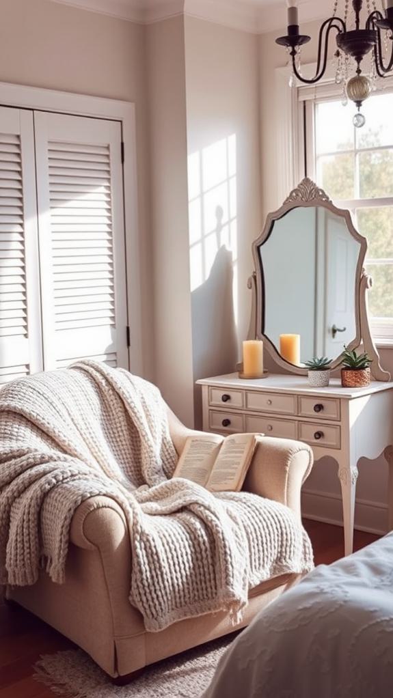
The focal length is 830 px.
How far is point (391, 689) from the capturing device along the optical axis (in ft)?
4.86

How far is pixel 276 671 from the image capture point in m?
1.64

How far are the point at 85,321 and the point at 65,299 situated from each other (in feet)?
0.48

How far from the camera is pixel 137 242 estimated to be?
407 centimetres

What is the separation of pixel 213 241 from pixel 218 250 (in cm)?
6

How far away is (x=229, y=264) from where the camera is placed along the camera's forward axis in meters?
4.14

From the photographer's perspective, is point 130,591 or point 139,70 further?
point 139,70

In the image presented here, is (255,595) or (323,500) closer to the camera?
(255,595)

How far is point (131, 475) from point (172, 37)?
6.74 ft

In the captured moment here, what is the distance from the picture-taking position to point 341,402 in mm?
3422

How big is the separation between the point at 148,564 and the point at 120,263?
183cm

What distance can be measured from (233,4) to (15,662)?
3.04 m

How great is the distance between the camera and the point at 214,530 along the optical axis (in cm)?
268

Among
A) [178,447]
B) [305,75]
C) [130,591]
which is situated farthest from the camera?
[305,75]

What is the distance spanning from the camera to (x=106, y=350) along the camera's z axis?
3.96 m

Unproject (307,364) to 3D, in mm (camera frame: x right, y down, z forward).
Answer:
(507, 70, 3814)

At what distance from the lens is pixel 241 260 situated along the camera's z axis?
13.8 ft

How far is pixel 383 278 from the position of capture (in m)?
3.88

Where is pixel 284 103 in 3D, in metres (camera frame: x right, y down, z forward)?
(0.44, -1.22, 4.13)

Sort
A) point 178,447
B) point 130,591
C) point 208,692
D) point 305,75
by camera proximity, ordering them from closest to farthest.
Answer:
point 208,692 < point 130,591 < point 178,447 < point 305,75

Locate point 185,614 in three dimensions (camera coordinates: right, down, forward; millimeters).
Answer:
(-34, 837, 2627)

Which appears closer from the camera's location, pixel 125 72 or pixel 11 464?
pixel 11 464

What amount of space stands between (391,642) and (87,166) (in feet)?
9.21
